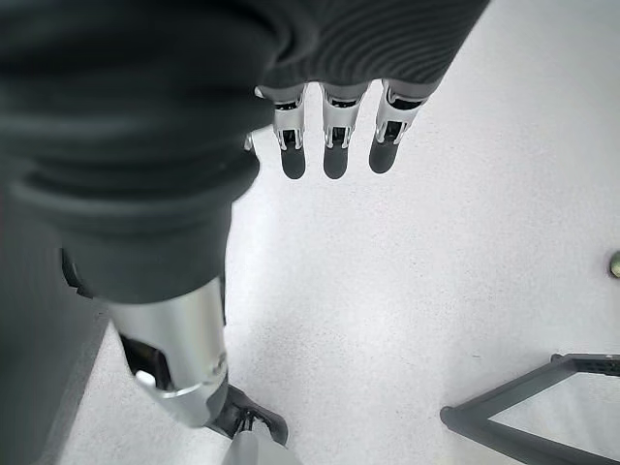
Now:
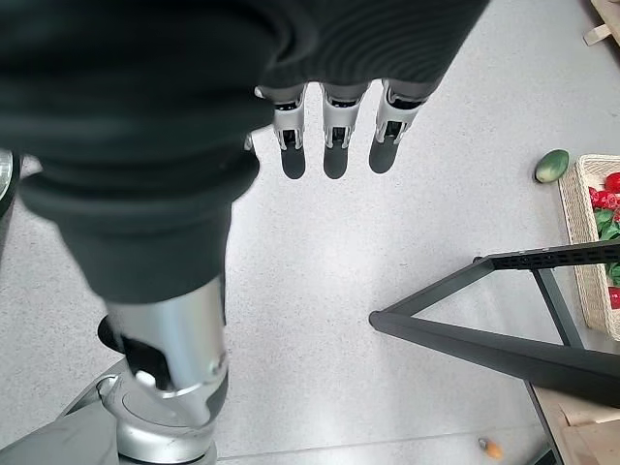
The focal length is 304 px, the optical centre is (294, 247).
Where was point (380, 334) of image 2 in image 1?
[452, 434]
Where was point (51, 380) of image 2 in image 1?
[130, 444]
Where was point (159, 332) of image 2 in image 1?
on the gripper
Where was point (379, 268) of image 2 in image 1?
[450, 359]
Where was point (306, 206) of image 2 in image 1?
[376, 288]
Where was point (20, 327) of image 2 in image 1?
[112, 387]
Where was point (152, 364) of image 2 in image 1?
on the gripper
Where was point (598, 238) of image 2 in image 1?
out of view
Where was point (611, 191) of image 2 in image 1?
out of view
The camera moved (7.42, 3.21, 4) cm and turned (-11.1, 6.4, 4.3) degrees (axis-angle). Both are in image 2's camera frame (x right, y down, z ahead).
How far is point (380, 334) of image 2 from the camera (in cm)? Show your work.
In image 1: (452, 434)
Lens distortion: small
Without the rotation = (452, 434) rotated by (11.1, -6.4, -4.3) degrees = (409, 345)
Shift in x = 409 - 380 = 29 px
Pixels from centre = 409 - 294 = 115 px
Depth = (focal length * move right - pixels from centre * move ahead) / shift = (304 * 7.42 - 115 * 4) / 29 = (2255.68 - 460) / 29 = 1795.68 / 29 = 61.9 cm
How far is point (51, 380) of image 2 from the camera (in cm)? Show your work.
In image 1: (130, 444)
Lens distortion: small
Without the rotation = (130, 444) rotated by (11.1, -6.4, -4.3) degrees = (116, 390)
Shift in x = 116 - 51 = 65 px
Pixels from centre = 116 - 294 = -178 px
Depth = (focal length * move right - pixels from centre * move ahead) / shift = (304 * 7.42 - (-178) * 4) / 65 = (2255.68 - (-712)) / 65 = 2967.68 / 65 = 45.7 cm
